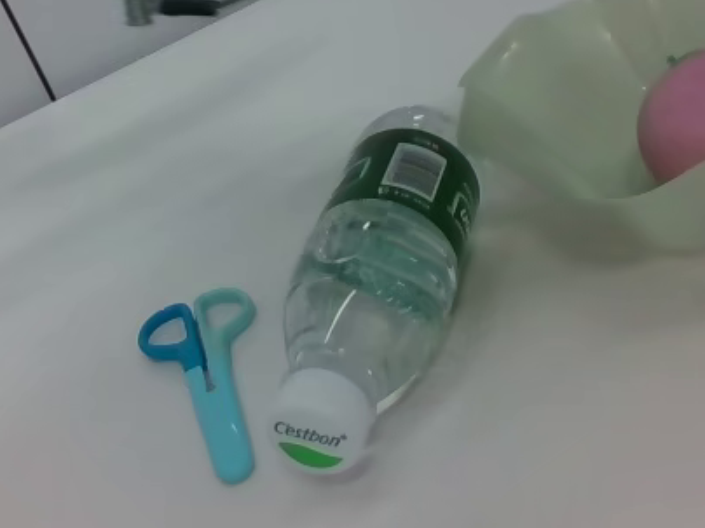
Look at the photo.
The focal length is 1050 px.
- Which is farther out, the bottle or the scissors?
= scissors
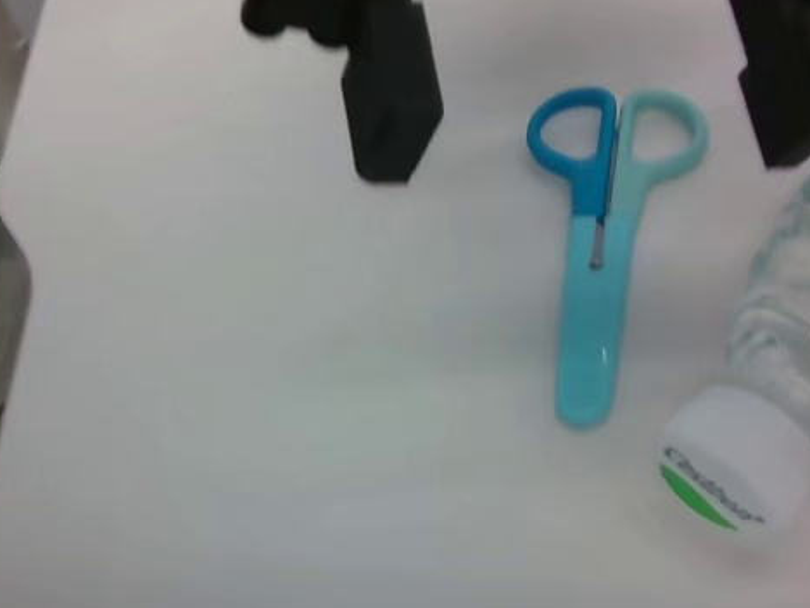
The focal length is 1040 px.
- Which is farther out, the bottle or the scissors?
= scissors
